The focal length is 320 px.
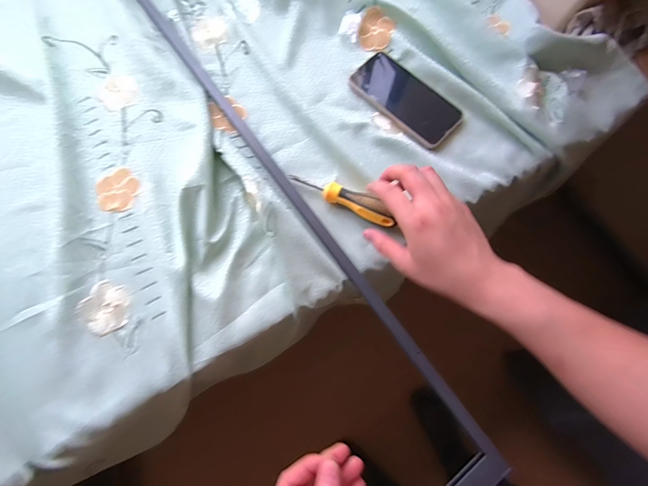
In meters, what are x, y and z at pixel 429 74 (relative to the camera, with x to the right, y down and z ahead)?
(0.152, -0.243, 0.467)

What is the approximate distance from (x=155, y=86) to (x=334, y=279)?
0.374 metres

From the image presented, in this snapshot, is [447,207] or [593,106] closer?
[447,207]

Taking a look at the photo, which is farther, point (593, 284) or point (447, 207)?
point (593, 284)

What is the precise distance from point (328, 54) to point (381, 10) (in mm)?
103

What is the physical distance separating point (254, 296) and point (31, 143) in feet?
1.263

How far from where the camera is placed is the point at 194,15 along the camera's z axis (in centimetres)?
50.4

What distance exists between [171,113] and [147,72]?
0.070 m

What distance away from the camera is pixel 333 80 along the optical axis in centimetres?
47.9

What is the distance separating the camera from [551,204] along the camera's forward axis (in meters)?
1.219

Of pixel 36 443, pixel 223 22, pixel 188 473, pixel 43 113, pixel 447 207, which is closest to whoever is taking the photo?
pixel 447 207

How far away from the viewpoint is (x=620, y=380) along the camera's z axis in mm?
261

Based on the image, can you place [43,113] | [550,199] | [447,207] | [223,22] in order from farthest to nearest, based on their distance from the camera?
[550,199]
[223,22]
[43,113]
[447,207]

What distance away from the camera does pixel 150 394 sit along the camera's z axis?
0.364 meters

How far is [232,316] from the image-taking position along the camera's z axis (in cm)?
38.8

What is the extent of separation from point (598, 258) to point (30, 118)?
1.622 meters

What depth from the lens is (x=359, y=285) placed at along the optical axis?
1.286 feet

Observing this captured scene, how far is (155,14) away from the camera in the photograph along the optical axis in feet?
1.612

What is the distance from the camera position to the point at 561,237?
1.289 m

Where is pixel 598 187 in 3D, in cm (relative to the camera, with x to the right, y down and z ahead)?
(94.5, -19.0, 111.7)

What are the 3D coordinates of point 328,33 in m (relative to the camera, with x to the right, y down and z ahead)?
(0.007, -0.321, 0.496)

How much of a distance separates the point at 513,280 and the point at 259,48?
452 mm

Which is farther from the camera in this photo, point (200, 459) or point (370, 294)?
point (200, 459)
